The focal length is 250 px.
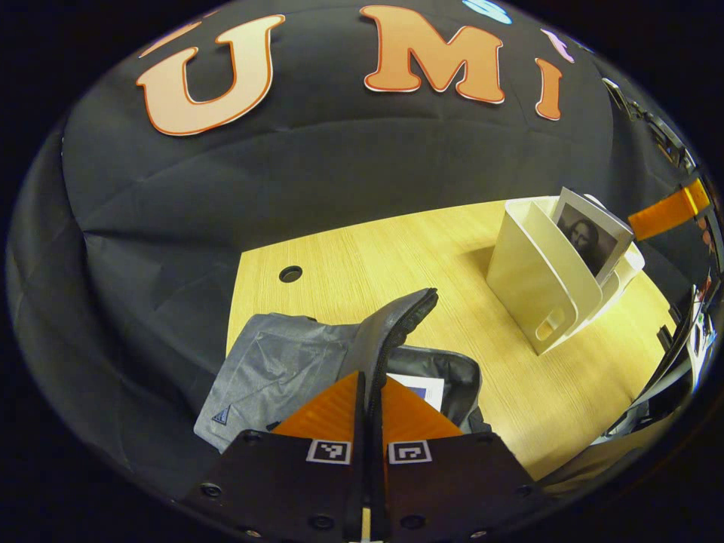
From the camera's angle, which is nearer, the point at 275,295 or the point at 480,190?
the point at 275,295

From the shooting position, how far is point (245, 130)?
37.4 centimetres

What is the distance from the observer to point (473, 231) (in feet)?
2.042

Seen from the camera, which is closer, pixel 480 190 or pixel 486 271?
pixel 486 271

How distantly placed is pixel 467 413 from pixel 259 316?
398 mm

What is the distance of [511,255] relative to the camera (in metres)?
0.381

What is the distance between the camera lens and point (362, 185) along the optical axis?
1.882 ft

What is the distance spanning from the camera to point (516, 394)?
295mm

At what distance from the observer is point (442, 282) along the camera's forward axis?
1.638 ft

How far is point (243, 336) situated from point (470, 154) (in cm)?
74.8

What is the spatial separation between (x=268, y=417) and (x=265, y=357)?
116 millimetres

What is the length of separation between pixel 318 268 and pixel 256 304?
17.3 cm

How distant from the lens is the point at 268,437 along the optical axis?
6.2 centimetres

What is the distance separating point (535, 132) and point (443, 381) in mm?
833

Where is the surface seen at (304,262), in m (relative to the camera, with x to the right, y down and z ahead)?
(-0.142, -0.027, 0.582)

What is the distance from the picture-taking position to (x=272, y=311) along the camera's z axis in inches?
18.82

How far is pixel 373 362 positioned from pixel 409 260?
0.451 m

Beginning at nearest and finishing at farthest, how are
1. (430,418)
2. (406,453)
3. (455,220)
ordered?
(406,453) → (430,418) → (455,220)

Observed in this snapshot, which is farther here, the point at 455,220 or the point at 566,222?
the point at 455,220

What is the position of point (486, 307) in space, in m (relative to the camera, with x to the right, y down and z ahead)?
(0.252, 0.081, 0.439)

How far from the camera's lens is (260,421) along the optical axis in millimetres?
265

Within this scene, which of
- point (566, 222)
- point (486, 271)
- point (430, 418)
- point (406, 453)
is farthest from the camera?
point (486, 271)

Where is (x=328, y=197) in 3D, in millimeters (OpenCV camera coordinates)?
(-84, -212, 577)
